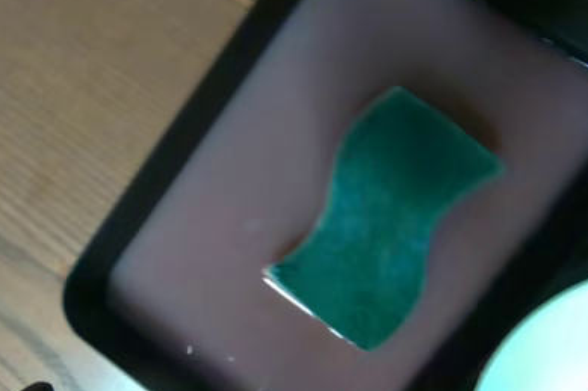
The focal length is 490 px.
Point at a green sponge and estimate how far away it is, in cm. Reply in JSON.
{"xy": [411, 163], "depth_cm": 23.6}
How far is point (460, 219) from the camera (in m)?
0.261
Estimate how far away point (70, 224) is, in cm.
29.5
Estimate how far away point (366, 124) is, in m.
0.241
